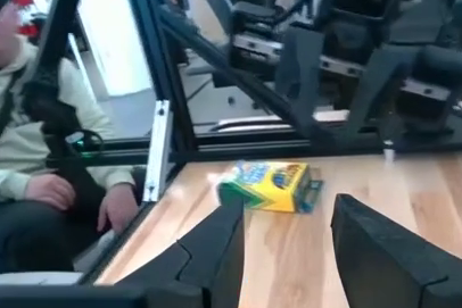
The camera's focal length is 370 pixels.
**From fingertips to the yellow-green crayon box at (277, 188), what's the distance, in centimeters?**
I'd put it at 32.5 centimetres.

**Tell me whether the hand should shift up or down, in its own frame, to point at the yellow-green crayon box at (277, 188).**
Move the gripper down.

